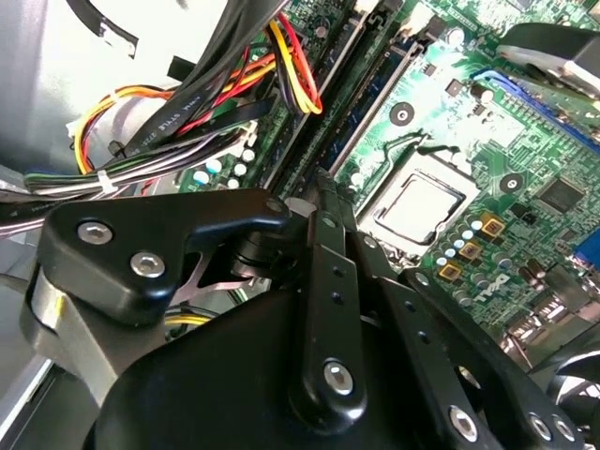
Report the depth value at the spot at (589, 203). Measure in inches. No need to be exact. 8 inches.
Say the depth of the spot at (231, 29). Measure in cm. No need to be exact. 10 centimetres.
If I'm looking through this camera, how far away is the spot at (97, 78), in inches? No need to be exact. 7 inches.
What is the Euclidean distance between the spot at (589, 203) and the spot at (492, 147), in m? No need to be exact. 0.07 metres.
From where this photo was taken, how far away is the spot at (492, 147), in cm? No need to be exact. 19 centimetres.
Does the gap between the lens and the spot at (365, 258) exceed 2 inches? Yes.
